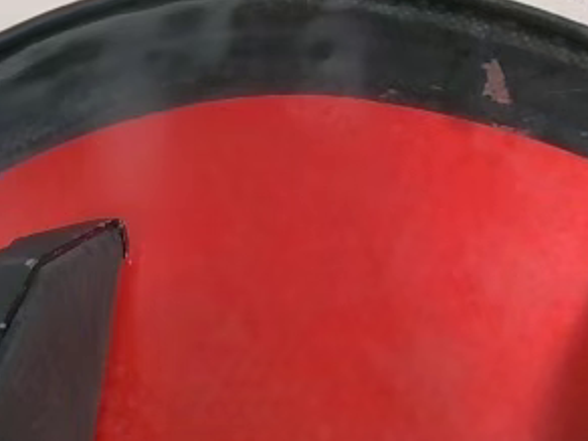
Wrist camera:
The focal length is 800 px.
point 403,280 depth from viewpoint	4.1 inches.
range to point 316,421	3.9 inches.
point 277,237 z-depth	4.3 inches.
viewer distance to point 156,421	3.9 inches.
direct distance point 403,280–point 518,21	1.7 inches.
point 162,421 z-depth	3.9 inches.
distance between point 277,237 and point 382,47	1.4 inches.
